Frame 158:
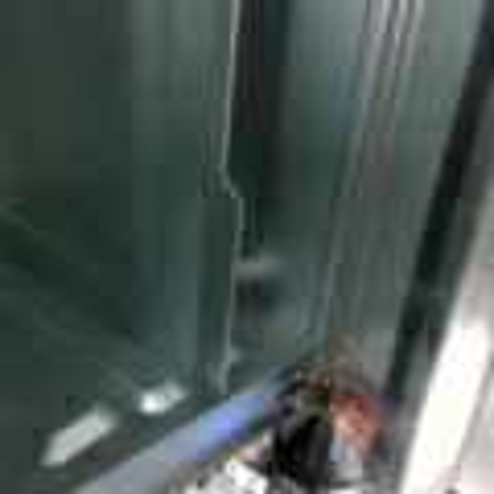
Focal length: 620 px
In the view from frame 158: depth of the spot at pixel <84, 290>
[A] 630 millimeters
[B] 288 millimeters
[B] 288 millimeters
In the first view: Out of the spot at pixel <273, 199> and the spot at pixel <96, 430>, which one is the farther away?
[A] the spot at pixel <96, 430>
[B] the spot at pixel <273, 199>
[B] the spot at pixel <273, 199>
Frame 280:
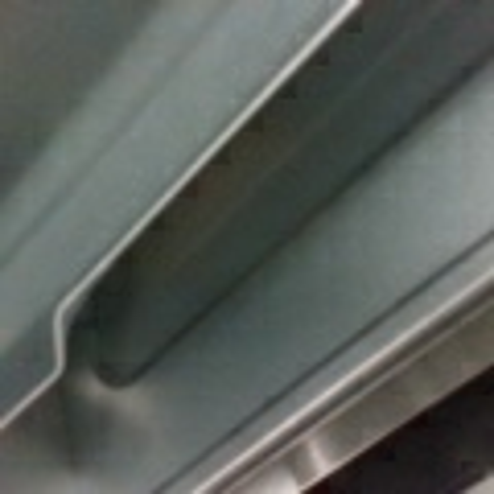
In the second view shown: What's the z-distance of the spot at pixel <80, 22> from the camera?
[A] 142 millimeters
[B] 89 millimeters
[A] 142 millimeters
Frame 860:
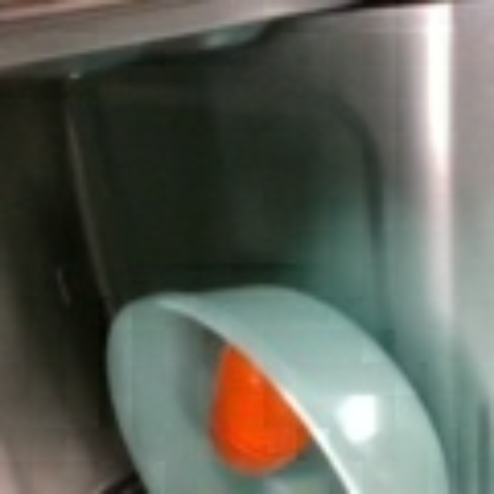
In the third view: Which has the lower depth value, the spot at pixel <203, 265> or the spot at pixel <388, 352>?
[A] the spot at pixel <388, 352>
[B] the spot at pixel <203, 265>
[A] the spot at pixel <388, 352>
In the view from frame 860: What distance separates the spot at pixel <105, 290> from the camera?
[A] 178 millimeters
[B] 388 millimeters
[B] 388 millimeters
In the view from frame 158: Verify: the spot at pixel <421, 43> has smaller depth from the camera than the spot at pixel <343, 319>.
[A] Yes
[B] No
[A] Yes
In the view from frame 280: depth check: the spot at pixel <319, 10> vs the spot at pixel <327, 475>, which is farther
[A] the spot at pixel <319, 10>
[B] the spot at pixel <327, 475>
[B] the spot at pixel <327, 475>
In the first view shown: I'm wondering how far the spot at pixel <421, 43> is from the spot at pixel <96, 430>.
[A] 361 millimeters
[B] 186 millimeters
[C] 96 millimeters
[B] 186 millimeters
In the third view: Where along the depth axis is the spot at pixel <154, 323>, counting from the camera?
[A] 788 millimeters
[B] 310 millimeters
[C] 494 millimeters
[B] 310 millimeters
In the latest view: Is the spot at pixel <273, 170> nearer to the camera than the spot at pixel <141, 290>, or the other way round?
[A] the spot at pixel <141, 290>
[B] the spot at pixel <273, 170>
[B] the spot at pixel <273, 170>
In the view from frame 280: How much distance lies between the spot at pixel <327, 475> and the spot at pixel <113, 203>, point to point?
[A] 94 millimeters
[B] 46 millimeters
[A] 94 millimeters
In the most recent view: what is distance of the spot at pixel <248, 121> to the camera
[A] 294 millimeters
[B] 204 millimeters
[A] 294 millimeters
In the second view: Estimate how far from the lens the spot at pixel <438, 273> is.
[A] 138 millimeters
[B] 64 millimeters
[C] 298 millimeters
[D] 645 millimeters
[A] 138 millimeters
